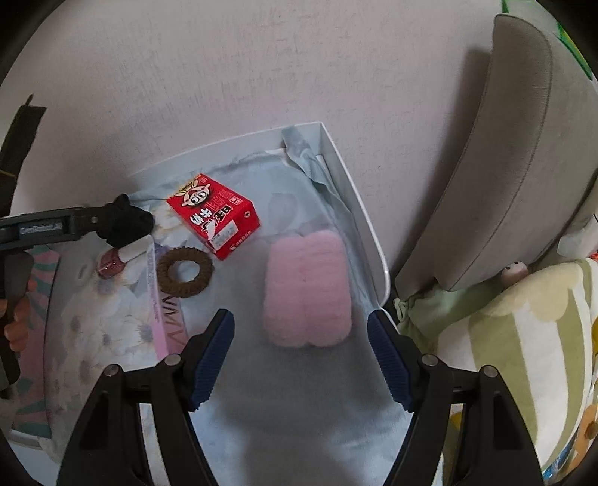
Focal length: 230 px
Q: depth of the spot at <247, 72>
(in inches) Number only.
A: 6.2
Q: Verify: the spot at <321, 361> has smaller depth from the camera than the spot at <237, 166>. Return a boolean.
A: True
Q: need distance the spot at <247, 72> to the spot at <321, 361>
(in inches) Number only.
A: 9.4
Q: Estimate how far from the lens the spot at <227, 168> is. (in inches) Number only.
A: 9.1
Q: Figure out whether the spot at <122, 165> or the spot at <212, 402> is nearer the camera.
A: spot at <212, 402>
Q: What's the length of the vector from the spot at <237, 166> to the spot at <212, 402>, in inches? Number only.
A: 8.7
